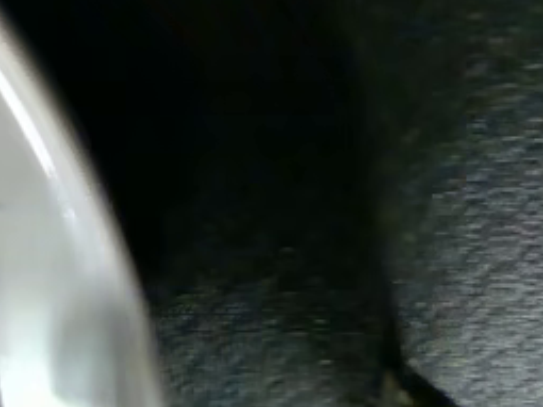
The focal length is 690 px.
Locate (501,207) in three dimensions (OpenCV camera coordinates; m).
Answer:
(0.028, 0.000, 0.089)

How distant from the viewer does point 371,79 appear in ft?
0.276

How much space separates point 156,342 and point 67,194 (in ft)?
0.086

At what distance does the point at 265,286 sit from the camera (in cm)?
9.6

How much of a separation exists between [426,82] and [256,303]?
3.7 centimetres

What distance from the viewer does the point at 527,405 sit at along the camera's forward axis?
3.92 inches

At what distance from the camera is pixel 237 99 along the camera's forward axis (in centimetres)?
8.6

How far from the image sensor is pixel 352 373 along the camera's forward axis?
0.100 metres

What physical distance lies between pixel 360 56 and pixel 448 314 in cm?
3.6

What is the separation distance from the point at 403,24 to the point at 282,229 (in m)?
0.030

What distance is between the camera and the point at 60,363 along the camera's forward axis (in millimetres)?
99

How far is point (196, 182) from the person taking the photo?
91 millimetres

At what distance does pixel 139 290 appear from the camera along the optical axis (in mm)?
98

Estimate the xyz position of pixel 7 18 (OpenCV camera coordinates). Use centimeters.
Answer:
(-3.4, -2.4, 8.5)

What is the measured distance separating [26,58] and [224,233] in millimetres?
35

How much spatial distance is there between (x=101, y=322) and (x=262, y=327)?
0.074 feet

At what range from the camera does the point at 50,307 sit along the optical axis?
0.096 m

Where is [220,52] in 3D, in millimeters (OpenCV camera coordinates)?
(-6, -19, 84)
